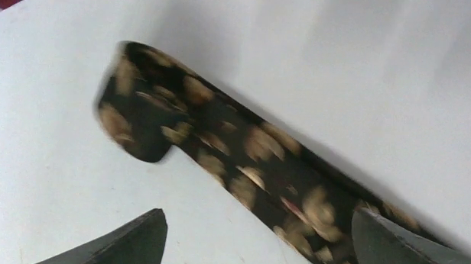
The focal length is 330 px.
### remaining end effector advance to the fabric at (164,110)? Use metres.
Around 0.07 metres

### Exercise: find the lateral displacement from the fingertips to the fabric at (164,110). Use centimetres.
6 centimetres left

